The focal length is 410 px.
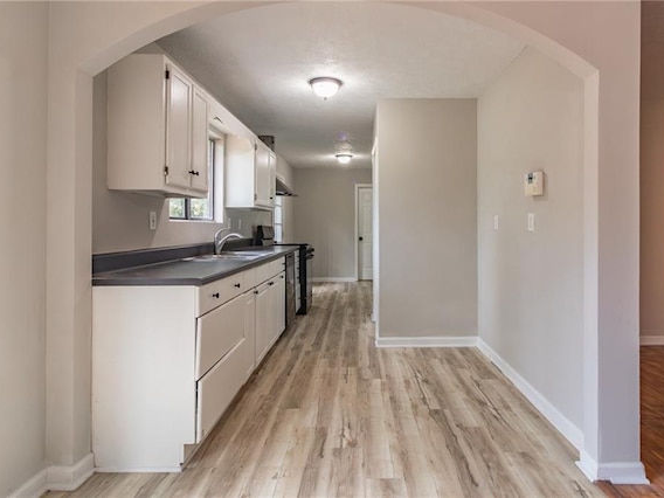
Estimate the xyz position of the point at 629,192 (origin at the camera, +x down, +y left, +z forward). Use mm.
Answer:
(-244, -1276, 1764)

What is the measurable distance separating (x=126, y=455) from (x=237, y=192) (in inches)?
107

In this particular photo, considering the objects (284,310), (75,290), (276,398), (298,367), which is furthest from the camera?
(284,310)

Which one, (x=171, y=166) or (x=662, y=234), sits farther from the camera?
(x=662, y=234)

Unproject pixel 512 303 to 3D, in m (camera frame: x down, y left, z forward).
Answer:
(0.40, -1.31, 2.99)

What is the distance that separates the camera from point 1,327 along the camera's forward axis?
151cm

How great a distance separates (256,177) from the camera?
421 centimetres

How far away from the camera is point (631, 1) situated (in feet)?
5.80

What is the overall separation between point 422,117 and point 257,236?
2.60m

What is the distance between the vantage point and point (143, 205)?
2593 millimetres

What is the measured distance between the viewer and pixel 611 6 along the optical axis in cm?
176

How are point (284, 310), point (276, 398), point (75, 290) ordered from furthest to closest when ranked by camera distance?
point (284, 310) → point (276, 398) → point (75, 290)

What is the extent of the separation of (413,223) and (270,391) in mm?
2001

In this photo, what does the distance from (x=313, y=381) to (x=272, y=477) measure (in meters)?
1.19

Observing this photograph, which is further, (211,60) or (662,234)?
(662,234)

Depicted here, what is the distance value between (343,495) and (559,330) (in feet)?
4.87

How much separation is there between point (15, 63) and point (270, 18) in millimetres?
1361

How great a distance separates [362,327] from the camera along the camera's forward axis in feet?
15.6

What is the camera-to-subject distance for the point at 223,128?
3.42 metres

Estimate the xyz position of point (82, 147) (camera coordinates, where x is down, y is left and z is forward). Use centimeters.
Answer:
(-44, 108, 179)

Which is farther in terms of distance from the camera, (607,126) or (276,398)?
(276,398)

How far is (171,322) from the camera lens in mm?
1869

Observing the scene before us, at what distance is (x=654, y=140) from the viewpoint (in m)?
3.80
